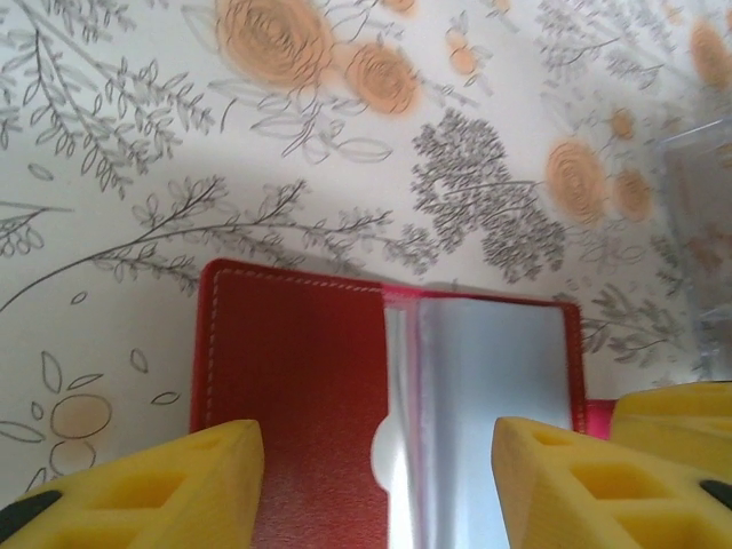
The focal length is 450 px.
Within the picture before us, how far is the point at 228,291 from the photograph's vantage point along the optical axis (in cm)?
12.1

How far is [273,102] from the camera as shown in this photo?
14.5cm

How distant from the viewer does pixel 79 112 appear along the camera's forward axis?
120 mm

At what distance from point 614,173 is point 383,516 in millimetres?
194

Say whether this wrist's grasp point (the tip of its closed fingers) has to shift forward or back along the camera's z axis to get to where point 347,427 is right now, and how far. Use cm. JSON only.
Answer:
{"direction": "forward", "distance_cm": 3.9}

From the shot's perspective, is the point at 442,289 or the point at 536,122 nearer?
the point at 442,289

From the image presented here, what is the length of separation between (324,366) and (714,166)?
0.229m

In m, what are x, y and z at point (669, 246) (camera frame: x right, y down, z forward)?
(0.160, -0.015, 0.236)

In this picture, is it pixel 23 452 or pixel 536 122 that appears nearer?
pixel 23 452

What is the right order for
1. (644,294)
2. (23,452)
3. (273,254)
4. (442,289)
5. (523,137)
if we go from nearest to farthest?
(23,452), (273,254), (442,289), (523,137), (644,294)

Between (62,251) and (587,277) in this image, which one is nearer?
(62,251)

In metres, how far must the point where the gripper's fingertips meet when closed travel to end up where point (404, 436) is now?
0.054

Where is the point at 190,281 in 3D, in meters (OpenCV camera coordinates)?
(-0.051, 0.002, 0.127)

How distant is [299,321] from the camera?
0.425 feet

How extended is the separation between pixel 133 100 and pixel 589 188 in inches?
7.62

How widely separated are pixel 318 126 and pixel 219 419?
0.321 feet

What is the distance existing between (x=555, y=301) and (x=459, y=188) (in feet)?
0.215

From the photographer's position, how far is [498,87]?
0.634 ft

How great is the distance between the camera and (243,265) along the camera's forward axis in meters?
0.125

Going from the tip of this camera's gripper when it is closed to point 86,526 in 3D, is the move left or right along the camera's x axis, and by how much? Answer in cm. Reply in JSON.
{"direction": "left", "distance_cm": 3.9}

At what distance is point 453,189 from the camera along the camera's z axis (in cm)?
17.5

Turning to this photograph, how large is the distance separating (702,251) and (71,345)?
0.281 m

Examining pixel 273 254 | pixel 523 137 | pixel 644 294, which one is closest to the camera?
pixel 273 254

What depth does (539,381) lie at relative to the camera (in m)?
0.174

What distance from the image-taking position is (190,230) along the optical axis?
0.423ft

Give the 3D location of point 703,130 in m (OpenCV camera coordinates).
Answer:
(0.173, -0.075, 0.228)

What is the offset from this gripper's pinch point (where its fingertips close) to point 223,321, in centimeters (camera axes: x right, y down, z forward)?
(-4.1, -2.2, 2.6)
